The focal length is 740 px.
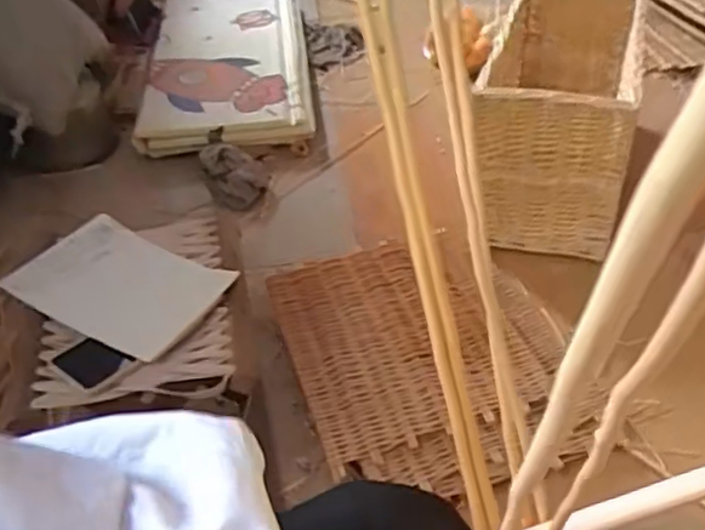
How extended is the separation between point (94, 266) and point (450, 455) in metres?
0.51

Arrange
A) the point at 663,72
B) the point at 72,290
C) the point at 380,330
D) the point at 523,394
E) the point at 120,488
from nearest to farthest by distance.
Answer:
the point at 120,488, the point at 72,290, the point at 523,394, the point at 380,330, the point at 663,72

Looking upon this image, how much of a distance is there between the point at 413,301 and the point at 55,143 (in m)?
0.75

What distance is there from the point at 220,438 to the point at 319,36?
62.70 inches

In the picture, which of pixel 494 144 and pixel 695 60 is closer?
pixel 494 144

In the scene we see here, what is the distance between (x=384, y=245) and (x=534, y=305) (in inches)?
10.57

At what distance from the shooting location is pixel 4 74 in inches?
50.05

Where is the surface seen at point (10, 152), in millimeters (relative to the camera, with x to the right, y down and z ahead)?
(-613, -202, 1328)

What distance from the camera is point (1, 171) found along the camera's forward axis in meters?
1.32

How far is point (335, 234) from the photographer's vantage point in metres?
1.34

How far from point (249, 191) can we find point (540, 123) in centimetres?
55.4

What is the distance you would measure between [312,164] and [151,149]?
0.32 metres

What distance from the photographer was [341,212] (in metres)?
1.39

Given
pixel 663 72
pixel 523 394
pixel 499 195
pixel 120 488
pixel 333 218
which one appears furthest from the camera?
pixel 663 72

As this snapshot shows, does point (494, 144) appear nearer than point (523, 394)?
No

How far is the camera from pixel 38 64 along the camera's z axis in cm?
131.9

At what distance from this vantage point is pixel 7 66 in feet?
4.15

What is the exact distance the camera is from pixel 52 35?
4.488 ft

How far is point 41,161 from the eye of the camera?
4.537 ft

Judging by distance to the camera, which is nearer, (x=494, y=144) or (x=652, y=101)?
(x=494, y=144)

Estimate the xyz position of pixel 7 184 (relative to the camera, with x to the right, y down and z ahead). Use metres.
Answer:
(-0.615, -0.143, 1.325)

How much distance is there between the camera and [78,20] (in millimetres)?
1457

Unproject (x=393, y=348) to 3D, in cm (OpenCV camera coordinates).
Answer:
(6.1, 12.3, 108.1)
